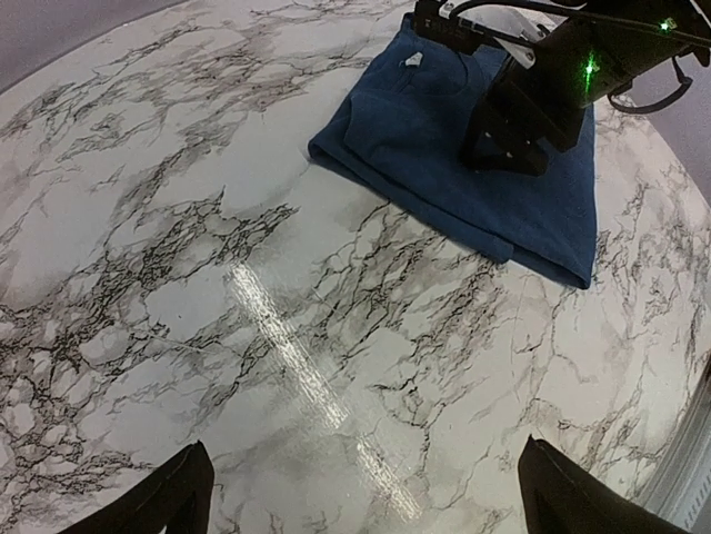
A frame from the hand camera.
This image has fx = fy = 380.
How far does the camera sit from the spot at (72, 41)?
Around 11.1 in.
Work out how far the spot at (566, 368) is from the camera's viewpoint.
Around 10.4 in.
depth from camera for the spot at (100, 399)
Around 7.6 in.
Tell me how far it is between the spot at (566, 368) and the spot at (319, 279).
Around 8.1 in.
distance from camera to the spot at (236, 435)?
Around 8.1 in.
